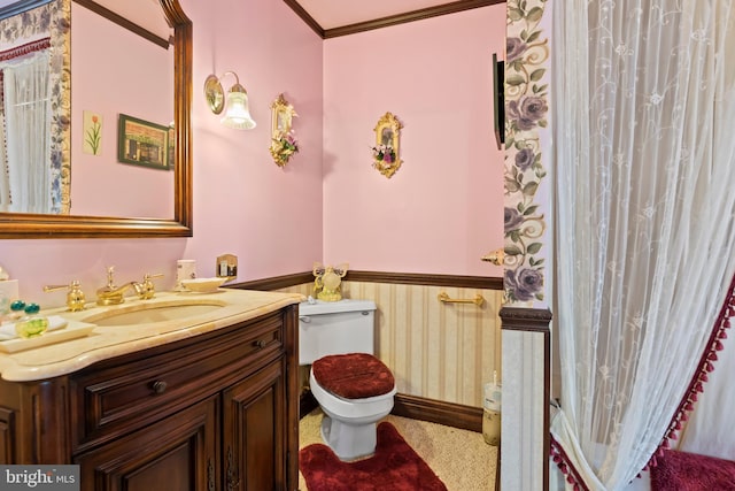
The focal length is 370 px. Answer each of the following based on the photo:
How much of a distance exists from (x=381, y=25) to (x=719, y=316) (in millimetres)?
2449

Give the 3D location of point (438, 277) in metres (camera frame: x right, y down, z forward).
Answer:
(0.47, 0.21, 2.42)

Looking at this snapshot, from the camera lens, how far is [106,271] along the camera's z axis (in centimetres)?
133

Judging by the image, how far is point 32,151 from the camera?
1177 millimetres

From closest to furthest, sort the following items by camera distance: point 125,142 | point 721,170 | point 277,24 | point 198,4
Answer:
point 721,170
point 125,142
point 198,4
point 277,24

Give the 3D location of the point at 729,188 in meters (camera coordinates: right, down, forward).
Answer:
(1.05, -0.17, 1.06)

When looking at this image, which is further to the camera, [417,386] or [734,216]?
[417,386]

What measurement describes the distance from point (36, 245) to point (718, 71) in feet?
6.95

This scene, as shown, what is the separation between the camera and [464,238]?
7.75 feet

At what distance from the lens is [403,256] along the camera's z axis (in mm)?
2529

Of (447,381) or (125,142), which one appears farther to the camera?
(447,381)

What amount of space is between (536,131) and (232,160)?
147cm

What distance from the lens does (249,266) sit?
204 centimetres

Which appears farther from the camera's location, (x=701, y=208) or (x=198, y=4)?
(x=198, y=4)

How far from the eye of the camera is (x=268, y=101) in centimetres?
217

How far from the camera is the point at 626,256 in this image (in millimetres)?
1163

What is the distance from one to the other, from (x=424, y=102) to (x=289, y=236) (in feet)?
4.12

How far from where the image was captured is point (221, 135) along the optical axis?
1851 mm

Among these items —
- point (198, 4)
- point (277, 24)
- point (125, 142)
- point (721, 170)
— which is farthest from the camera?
point (277, 24)

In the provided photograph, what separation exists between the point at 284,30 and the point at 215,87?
0.82 metres

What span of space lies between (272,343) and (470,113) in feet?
6.02

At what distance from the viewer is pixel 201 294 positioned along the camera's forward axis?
4.97ft

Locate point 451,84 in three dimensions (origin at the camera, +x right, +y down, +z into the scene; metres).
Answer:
(0.55, -1.04, 2.37)
